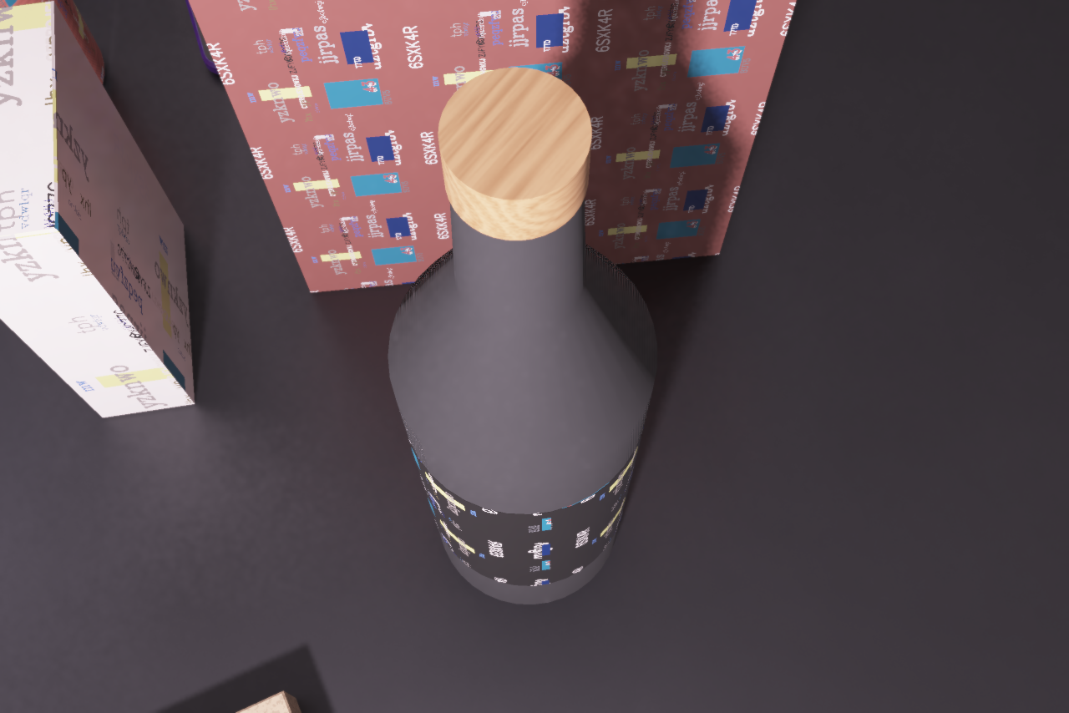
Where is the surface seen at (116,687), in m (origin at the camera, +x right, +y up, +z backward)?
(-0.168, -0.133, -0.495)

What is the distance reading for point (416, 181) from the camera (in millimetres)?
475

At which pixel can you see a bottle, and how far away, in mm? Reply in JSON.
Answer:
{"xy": [522, 349], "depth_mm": 297}

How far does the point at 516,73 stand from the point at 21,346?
1.254 ft

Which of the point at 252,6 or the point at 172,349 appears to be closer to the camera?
the point at 252,6

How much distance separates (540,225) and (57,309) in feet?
0.834

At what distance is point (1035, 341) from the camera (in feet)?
1.798

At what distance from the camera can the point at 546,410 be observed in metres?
0.314

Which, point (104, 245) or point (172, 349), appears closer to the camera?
point (104, 245)

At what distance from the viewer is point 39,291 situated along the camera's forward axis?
0.421 meters

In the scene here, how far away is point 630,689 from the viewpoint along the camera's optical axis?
494mm

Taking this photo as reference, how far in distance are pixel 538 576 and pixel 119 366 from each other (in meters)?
0.187

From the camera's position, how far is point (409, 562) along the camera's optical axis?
20.19 inches

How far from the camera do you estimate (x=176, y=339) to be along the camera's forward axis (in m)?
0.523

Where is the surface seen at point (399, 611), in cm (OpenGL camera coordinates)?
(-5.5, -10.5, -50.5)

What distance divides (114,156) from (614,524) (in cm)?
23.4

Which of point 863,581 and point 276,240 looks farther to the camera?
point 276,240

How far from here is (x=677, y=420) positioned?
53.5cm
